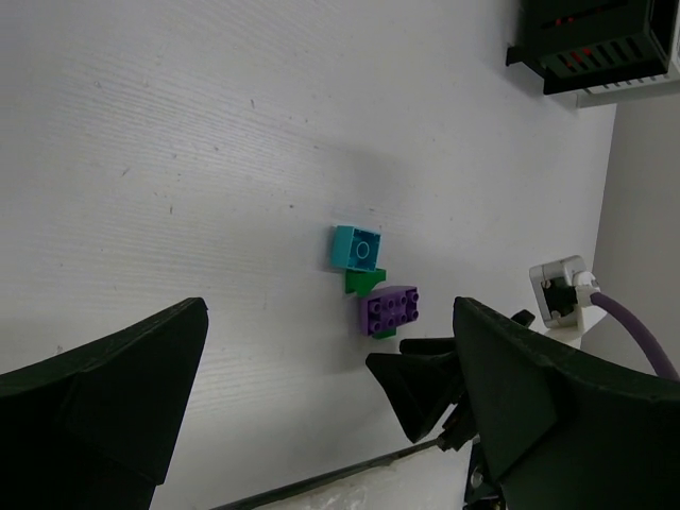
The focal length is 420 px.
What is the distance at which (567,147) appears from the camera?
1.967 ft

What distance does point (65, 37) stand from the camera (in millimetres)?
202

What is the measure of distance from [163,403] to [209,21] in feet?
0.74

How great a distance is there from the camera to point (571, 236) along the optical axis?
0.64 m

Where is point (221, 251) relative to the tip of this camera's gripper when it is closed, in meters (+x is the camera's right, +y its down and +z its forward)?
(-0.073, -0.022, 0.119)

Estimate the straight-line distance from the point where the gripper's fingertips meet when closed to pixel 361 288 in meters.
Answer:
0.19

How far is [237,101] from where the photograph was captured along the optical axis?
264 millimetres

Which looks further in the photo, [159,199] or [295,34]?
[295,34]

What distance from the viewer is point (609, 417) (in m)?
0.06

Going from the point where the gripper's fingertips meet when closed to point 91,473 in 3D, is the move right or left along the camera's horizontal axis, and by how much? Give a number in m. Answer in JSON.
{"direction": "left", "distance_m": 0.046}

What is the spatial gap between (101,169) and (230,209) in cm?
7.6

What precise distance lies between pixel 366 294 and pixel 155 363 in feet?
0.80

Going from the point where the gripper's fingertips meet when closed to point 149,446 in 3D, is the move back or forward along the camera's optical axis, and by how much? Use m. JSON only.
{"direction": "back", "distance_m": 0.041}

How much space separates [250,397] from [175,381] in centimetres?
18.1

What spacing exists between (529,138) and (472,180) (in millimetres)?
138

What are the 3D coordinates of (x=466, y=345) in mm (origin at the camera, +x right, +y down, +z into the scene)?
(40, 27, 134)

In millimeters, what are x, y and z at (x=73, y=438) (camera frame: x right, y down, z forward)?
(-52, 34, 79)

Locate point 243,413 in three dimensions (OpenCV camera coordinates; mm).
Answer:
(-70, 108, 293)

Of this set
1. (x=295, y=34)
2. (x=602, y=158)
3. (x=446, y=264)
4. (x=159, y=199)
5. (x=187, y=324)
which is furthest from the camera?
(x=602, y=158)

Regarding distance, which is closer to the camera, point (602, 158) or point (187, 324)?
point (187, 324)

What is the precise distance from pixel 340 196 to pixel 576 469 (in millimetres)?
275

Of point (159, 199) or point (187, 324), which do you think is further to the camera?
point (159, 199)

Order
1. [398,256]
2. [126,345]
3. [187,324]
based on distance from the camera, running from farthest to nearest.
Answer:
[398,256], [187,324], [126,345]

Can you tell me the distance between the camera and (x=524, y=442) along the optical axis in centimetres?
9.2

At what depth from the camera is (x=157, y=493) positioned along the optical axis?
258 mm

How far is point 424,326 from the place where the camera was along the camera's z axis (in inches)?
16.51

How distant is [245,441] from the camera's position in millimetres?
297
